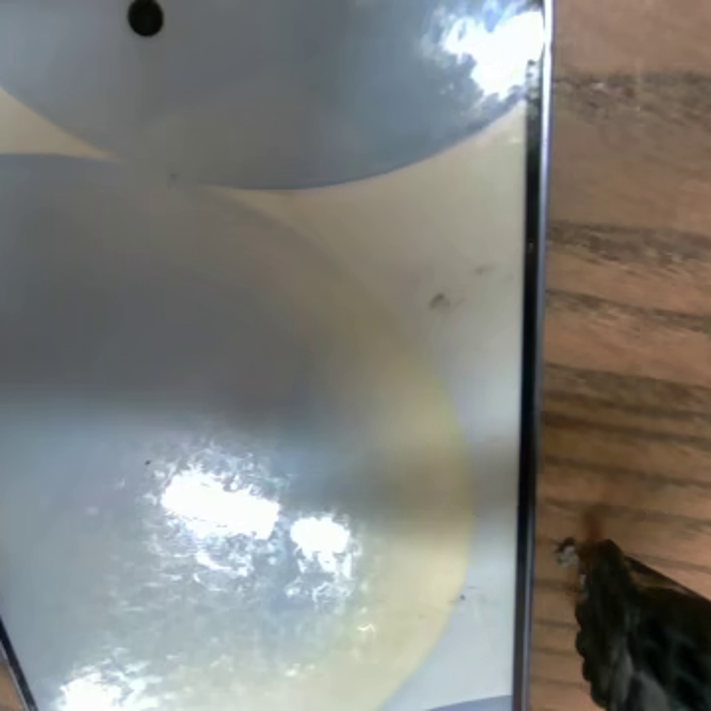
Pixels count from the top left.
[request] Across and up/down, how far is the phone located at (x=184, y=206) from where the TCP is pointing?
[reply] left 0.012 m and up 0.055 m
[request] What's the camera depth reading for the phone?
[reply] around 0.073 m
